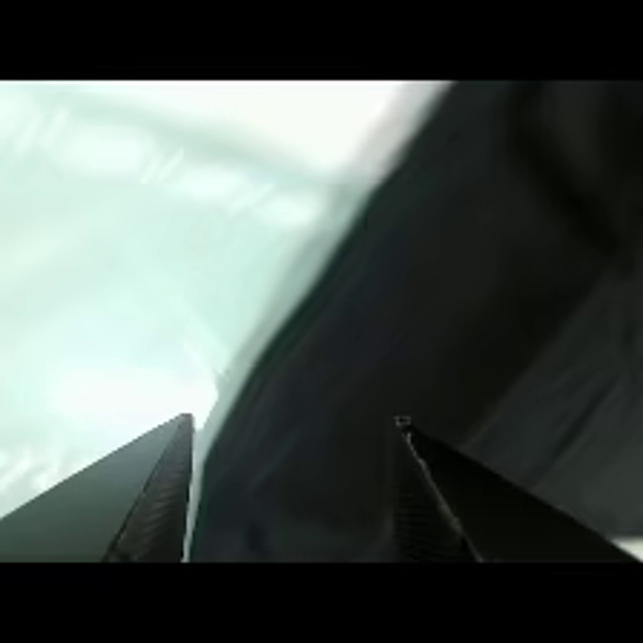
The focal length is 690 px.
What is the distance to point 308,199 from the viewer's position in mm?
243

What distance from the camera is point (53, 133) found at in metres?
0.188

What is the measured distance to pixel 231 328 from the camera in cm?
25.7

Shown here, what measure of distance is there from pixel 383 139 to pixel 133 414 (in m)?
0.135

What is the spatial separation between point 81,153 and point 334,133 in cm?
8.7

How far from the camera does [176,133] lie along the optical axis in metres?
0.205

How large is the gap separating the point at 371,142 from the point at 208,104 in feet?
0.210

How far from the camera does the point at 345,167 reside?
244 millimetres

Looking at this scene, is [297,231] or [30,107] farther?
[297,231]

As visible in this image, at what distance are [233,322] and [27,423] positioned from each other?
79 mm

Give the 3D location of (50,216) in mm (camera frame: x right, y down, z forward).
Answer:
(-71, -33, 198)

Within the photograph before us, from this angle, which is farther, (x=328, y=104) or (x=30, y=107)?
(x=328, y=104)

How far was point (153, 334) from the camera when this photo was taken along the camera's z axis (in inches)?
9.43

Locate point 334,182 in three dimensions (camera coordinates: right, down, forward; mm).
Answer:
(12, -53, 245)

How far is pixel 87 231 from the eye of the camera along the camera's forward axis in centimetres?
20.6

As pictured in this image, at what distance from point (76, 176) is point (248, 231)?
0.062 metres

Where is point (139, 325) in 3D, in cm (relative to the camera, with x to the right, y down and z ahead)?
(-5.4, -0.2, 23.4)

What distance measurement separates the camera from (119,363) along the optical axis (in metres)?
0.239

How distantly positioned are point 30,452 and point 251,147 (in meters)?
0.129

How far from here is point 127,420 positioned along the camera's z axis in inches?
10.04
